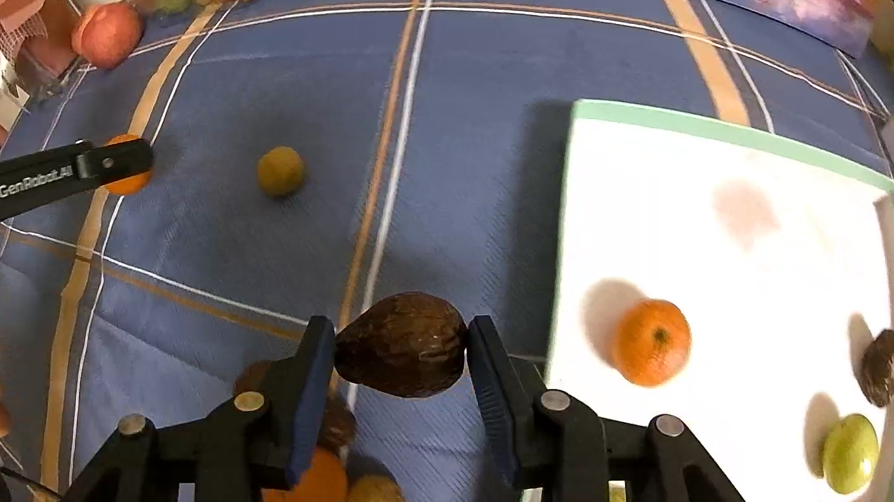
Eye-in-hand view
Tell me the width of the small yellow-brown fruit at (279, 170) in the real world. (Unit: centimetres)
2.8
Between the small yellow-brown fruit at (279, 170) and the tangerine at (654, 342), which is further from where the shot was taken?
small yellow-brown fruit
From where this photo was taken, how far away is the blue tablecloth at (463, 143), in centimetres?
20.5
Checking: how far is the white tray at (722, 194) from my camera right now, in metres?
0.160
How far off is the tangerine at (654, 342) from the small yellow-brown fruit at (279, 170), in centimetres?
19.3
